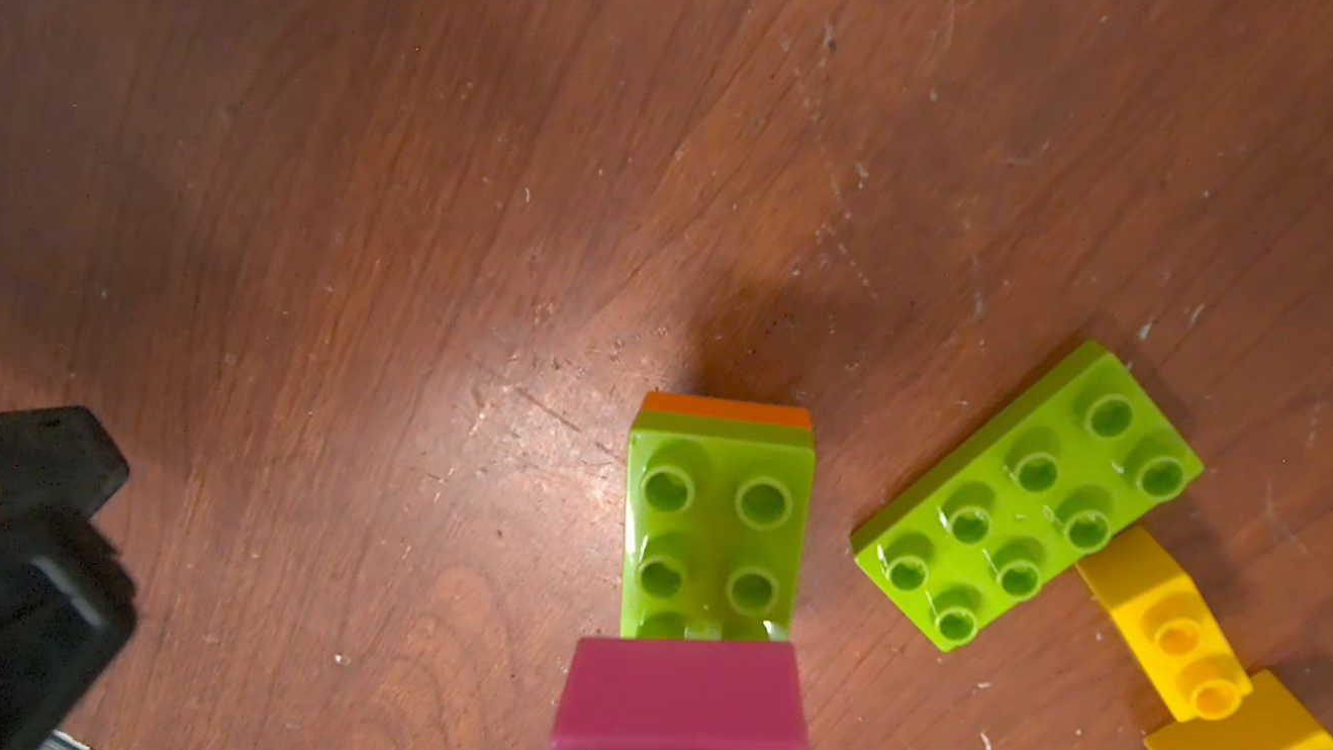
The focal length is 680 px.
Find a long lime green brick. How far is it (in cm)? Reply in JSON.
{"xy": [1077, 459], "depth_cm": 13.6}
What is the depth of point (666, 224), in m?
0.14
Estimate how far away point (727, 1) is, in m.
0.12
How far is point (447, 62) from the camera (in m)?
0.13
